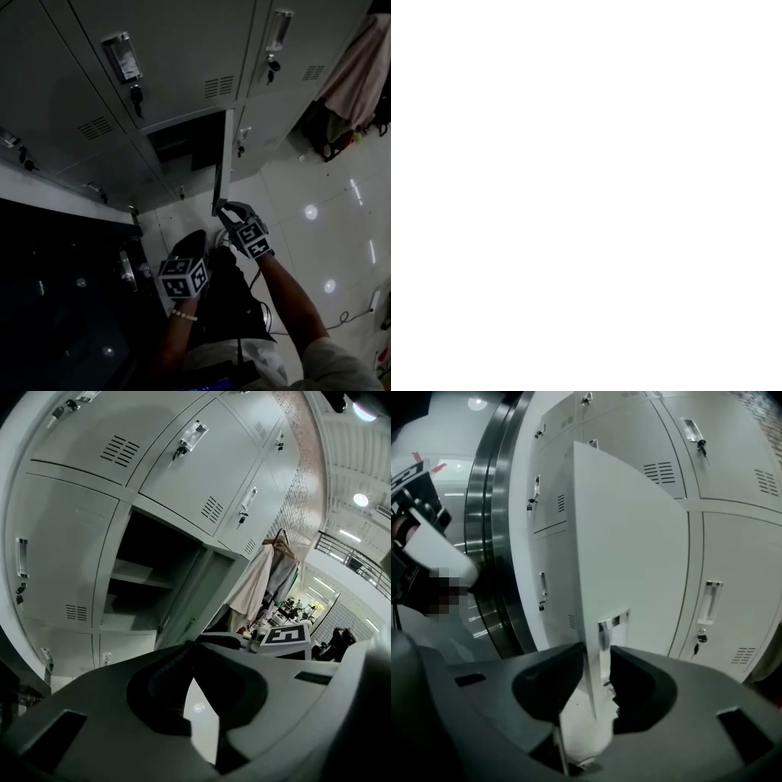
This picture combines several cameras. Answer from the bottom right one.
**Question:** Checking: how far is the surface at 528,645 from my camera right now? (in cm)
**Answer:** 53.6

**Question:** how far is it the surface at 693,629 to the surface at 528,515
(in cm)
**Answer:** 73.9

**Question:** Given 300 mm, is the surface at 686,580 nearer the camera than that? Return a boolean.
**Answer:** True

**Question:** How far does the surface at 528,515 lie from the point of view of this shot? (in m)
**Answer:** 0.466

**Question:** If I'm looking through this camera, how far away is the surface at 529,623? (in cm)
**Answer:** 54.1

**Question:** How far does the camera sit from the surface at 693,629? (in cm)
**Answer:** 20.5

